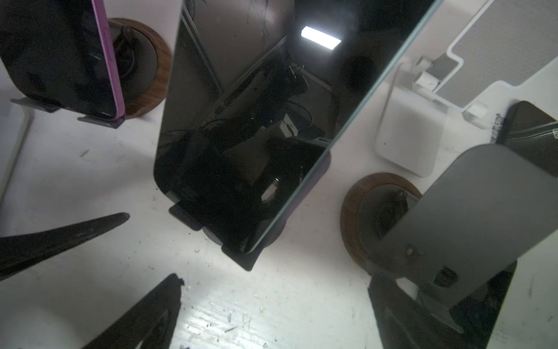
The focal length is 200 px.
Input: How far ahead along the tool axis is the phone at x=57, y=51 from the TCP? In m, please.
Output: Roughly 0.078 m ahead of the tips.
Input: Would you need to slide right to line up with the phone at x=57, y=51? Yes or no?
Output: no
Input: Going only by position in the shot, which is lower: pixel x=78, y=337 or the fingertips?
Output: In the shot, pixel x=78, y=337 appears lower than the fingertips.
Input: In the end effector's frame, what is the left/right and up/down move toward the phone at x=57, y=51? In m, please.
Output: Move 0.140 m left and 0.096 m up.
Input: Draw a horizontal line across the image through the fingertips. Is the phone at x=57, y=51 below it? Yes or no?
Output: No.
